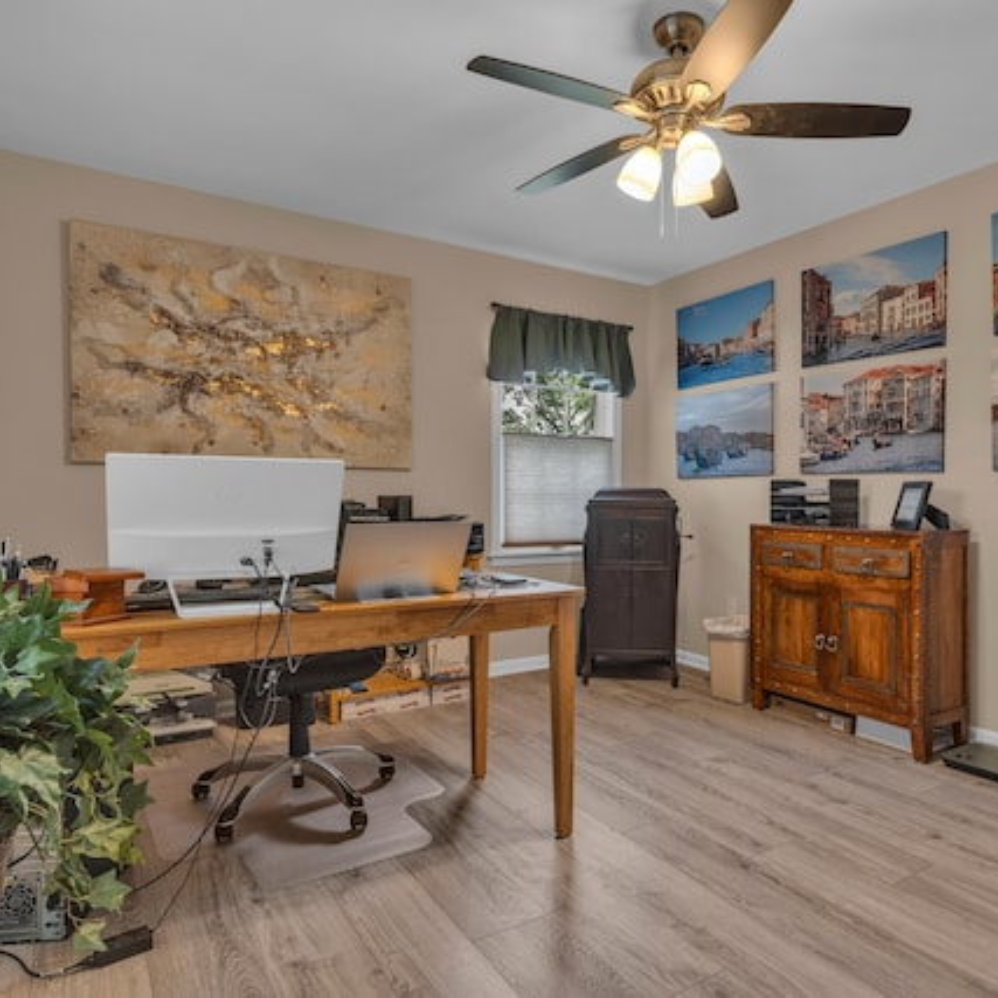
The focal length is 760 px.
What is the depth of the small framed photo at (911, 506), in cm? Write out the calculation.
Endpoints: (918, 480), (905, 531)
Real span ≈ 23.6 cm
Apparent span = √((918 − 905)² + (531 − 480)²) = 53 px
Depth = focal length × real span ÷ apparent span = 760 × 23.6 ÷ 53 = 338.4 cm
